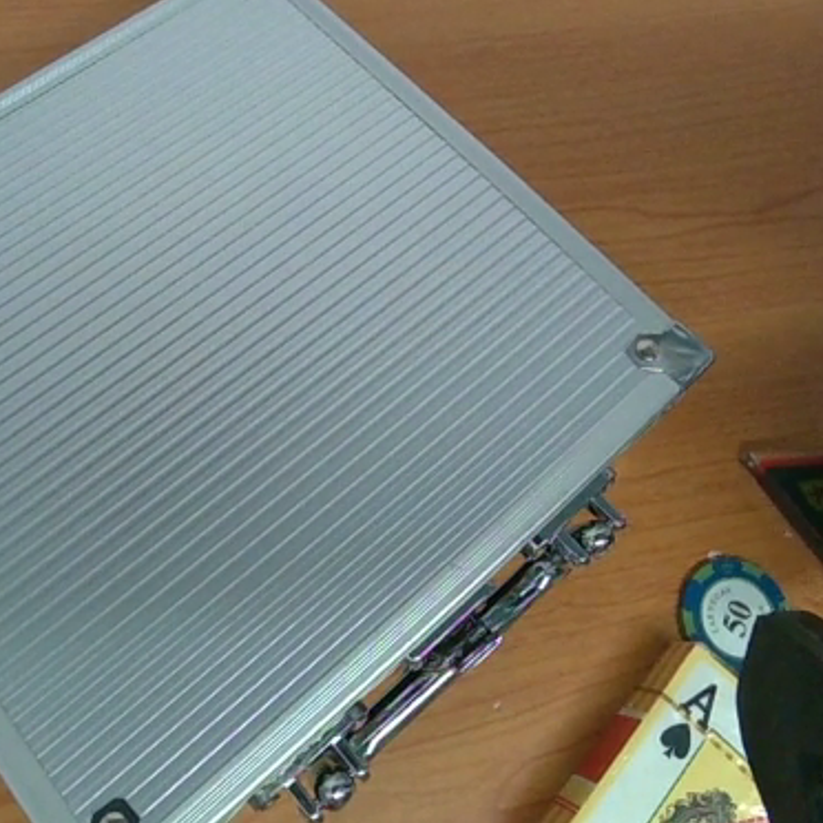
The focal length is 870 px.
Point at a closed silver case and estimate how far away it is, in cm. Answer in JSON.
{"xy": [195, 417], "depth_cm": 22.5}
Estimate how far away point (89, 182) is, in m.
0.25
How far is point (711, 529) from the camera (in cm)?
30.9
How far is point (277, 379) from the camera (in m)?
0.23
